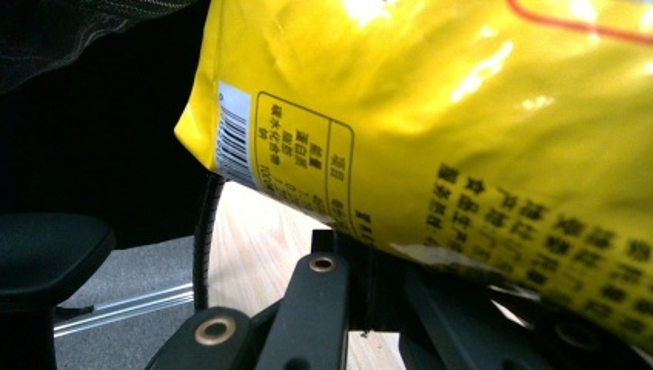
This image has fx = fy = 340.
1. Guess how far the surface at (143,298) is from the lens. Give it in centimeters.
Depth: 111.3 cm.
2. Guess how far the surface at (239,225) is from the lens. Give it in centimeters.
Depth: 33.3 cm.
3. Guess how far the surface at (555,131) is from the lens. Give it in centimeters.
Depth: 4.4 cm.
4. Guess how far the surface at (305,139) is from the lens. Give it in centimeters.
Depth: 6.1 cm.
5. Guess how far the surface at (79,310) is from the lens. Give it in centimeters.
Depth: 107.1 cm.
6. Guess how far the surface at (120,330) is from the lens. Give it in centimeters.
Depth: 100.5 cm.
